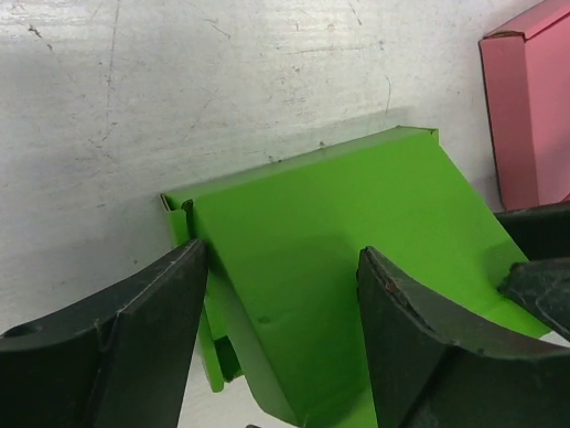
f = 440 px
Q: Which one is closer to the lens, the point at (303, 385) or the point at (330, 214), in this image?
A: The point at (303, 385), it seems.
Q: Figure out the depth difference between the point at (276, 35) and the closer point at (407, 395)
(Unit: inches) A rough figure will do.
A: Close to 4 in.
Q: Tell me how far into the scene the point at (395, 296) sits, measured from the camera. (Unit: inches) A rough figure will do.
A: Somewhere near 4 in.
Q: The point at (448, 191): more than 10 in from the lens or not? Return a boolean.
A: false
Q: How far into the scene is the point at (249, 76), counting from the camera? (Unit: inches) A rough figure will do.
A: 7 in or so.
